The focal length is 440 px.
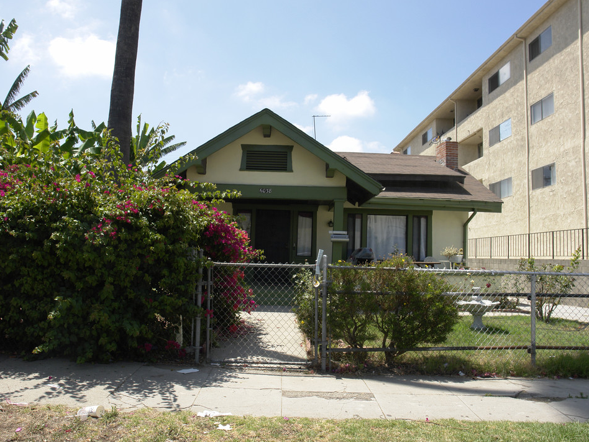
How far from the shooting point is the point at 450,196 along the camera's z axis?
1362 centimetres

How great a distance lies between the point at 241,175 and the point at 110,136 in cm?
474

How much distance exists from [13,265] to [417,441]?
4.96m

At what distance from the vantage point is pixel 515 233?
2079cm

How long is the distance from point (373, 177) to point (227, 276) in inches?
370

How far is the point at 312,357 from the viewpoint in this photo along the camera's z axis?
5.94 m

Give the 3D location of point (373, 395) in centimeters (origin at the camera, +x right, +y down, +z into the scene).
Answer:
(86, 189, 480)

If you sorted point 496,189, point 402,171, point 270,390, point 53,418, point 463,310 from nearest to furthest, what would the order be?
point 53,418 < point 270,390 < point 463,310 < point 402,171 < point 496,189

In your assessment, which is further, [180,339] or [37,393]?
[180,339]

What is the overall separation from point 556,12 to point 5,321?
21896 mm

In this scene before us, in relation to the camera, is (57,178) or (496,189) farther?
(496,189)

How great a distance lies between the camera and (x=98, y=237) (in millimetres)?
5199

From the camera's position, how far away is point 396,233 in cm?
1382

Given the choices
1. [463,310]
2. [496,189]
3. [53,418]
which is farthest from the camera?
[496,189]

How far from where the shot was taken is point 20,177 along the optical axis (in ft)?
20.3

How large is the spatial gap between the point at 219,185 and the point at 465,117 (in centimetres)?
2033

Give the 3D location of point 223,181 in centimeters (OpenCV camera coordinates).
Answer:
(-188, -104, 1167)

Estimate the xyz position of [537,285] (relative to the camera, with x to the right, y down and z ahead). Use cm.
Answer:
(534, 142, 988)

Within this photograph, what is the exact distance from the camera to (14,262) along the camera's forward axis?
5355 millimetres

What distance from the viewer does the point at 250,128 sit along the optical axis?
36.4 feet

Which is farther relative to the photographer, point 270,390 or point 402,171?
point 402,171

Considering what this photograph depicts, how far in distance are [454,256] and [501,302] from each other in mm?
3961

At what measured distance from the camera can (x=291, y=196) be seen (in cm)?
1137
